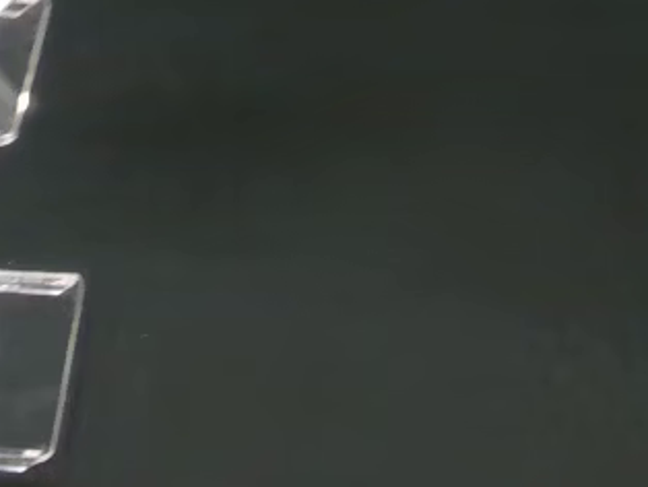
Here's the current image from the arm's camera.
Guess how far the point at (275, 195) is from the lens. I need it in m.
I'd estimate 0.623 m.
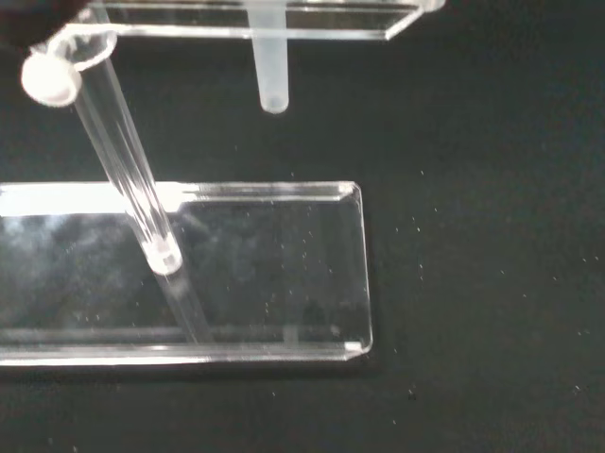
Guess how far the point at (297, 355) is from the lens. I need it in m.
I'd estimate 0.266 m.
